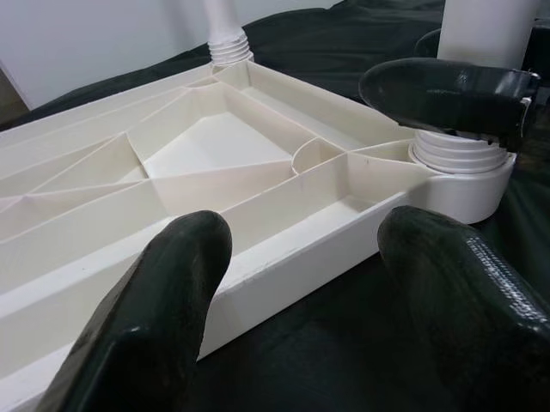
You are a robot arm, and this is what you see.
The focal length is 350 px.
Input: So how much further back is point (x=320, y=279) than point (x=541, y=317), then?
Output: 0.074 m.
Input: Quick one: how much further out is point (x=51, y=147) than point (x=160, y=267)?
Output: 0.186 m.
Input: What depth does the camera see point (x=332, y=257) at?
Output: 0.124 m.
Input: So how far away from us is point (x=242, y=221) in this picture?
Output: 0.142 m.
